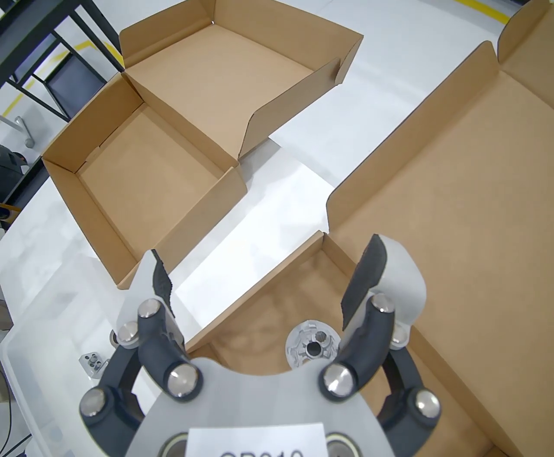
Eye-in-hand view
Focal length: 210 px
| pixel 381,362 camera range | 64 mm |
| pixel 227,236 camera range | 318 mm |
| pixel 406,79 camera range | 979 mm |
